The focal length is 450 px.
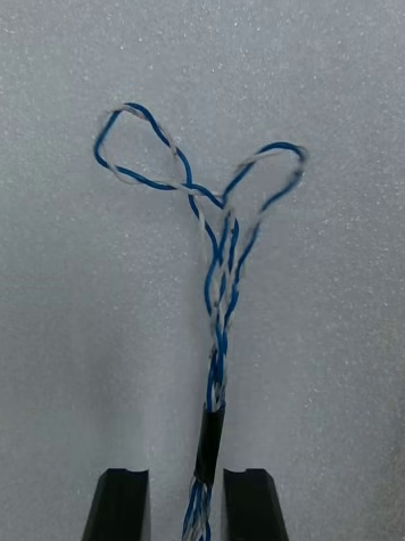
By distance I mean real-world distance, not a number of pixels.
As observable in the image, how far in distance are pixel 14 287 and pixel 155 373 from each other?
0.131 ft

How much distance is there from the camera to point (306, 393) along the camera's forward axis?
0.118 meters

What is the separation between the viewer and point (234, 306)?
0.111m

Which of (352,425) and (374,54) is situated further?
(352,425)

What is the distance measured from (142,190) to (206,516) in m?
0.089

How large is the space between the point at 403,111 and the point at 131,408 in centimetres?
9.7

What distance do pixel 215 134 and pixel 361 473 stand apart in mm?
99

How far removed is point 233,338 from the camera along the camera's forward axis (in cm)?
11.3

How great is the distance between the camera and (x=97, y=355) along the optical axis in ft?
0.362

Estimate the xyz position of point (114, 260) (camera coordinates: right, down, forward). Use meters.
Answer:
(-0.021, -0.002, 0.106)

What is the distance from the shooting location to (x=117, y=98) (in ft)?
0.322

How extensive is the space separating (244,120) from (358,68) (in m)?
0.028

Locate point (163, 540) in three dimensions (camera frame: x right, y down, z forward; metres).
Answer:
(-0.011, 0.074, 0.123)

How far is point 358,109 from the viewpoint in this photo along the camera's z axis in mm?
103

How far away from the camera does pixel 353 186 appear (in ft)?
0.351

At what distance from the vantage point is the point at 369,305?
0.114 meters

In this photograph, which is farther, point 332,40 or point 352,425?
point 352,425

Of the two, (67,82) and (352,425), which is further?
(352,425)

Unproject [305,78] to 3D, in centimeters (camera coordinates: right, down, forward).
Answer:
(2.3, -4.3, 10.1)

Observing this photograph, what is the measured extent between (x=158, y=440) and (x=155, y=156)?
0.235 ft

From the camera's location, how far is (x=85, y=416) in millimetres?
113
